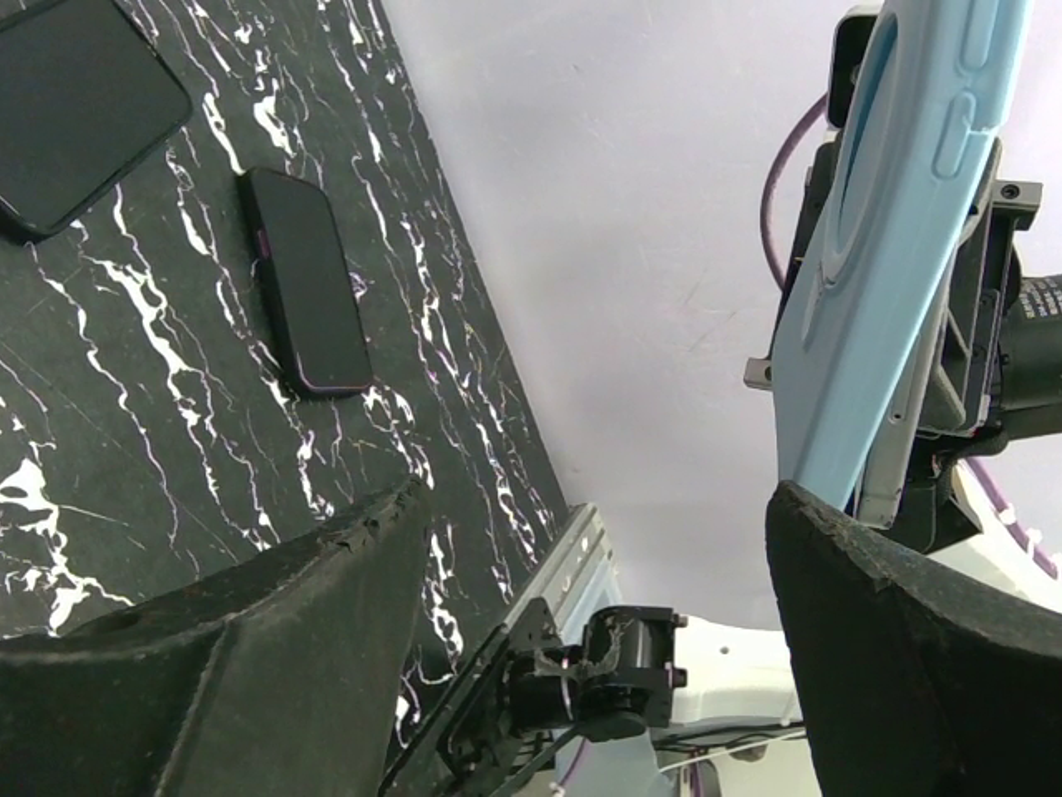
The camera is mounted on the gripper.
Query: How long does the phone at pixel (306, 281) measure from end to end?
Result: ~0.152 meters
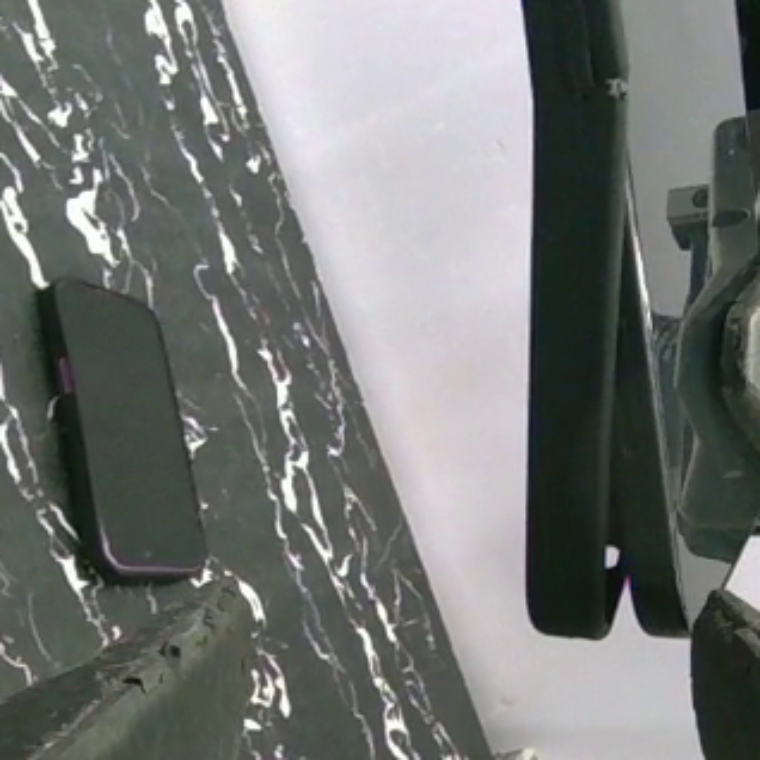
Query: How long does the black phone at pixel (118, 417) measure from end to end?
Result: ~0.153 meters
